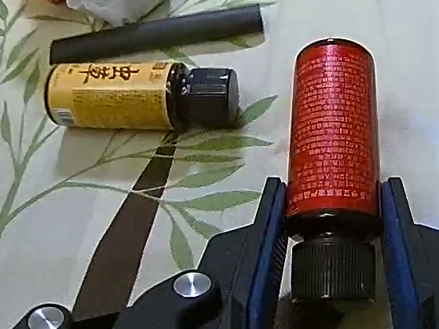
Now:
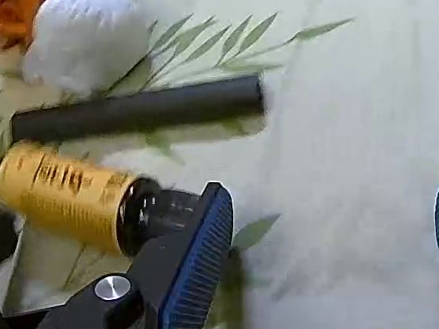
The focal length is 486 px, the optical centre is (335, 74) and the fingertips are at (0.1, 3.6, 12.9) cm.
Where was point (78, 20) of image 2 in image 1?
out of view
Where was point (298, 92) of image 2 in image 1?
[286, 20]
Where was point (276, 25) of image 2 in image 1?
out of view
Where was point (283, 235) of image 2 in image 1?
[279, 112]
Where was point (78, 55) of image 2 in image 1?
out of view
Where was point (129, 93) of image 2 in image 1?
[157, 20]
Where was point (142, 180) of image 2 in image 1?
[178, 65]
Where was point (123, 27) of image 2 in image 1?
out of view
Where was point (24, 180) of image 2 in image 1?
[77, 80]
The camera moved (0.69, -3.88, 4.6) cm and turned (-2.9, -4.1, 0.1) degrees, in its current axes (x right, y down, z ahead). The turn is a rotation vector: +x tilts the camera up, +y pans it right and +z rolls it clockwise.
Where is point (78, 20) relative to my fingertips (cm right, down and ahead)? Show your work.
Same point in image 1: out of view, so can't triangulate
Depth ≈ 14.4 cm
Right of the camera ≈ -8.5 cm
Down from the camera ≈ -1.8 cm
Offset = (right, down, depth) - fingertips = (-8.5, -1.8, 14.4) - (0.1, 3.6, 12.9) = (-8.6, -5.4, 1.5) cm
Is that point where the fingertips would close? no
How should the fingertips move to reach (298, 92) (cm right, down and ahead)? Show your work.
Same point in image 1: (286, 20)
Lens distortion: small
Without the rotation = (286, 20) rotated by (2.9, 4.1, -0.1) degrees = (321, -5)
Parallax in y = -5 - 92 = -97 px
Pixels from centre = -5 - 74 = -79 px
Depth = (focal length · move down - pixels from centre · move ahead) / parallax = (486 · (-3.88) - (-79) · 4.6) / (-97) = (-1885.68 - (-363.4)) / (-97) = -1522.28 / (-97) = 15.7 cm
Right of the camera = (x - centre x) · depth / focal length = (298 - 335) · 15.7 / 486 = -1.2 cm
Down from the camera = (y - centre y) · depth / focal length = (92 - 74) · 15.7 / 486 = 0.6 cm
Offset = (right, down, depth) - fingertips = (-1.2, 0.6, 15.7) - (0.1, 3.6, 12.9) = (-1.3, -3.0, 2.8) cm
Is that point where the fingertips would close? no
